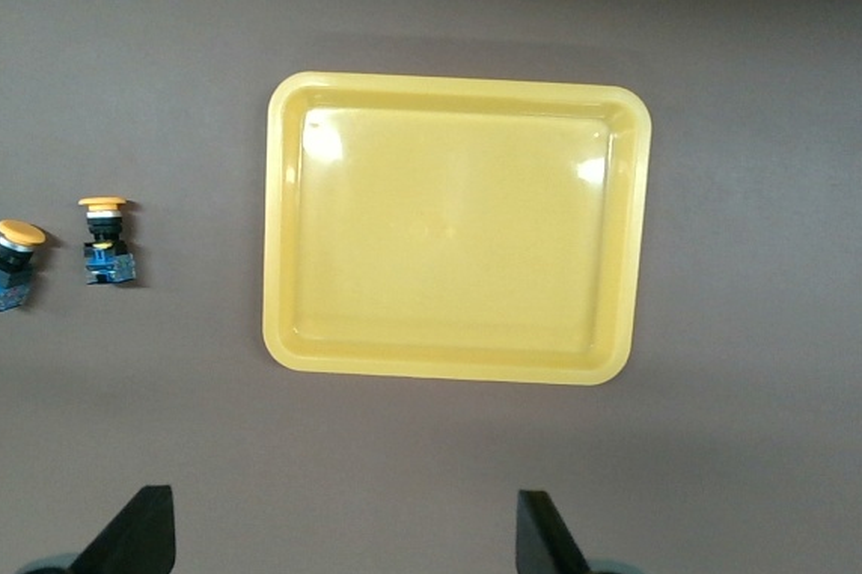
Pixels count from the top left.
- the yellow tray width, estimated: 33.2 cm.
